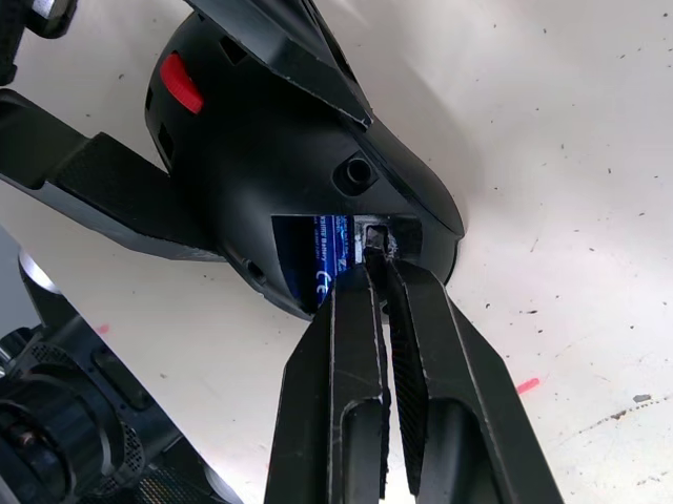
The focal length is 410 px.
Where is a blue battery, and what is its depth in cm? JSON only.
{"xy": [334, 247], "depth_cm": 11.5}
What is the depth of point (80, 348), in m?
0.30
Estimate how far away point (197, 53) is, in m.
0.11
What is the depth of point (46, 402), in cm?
27.2
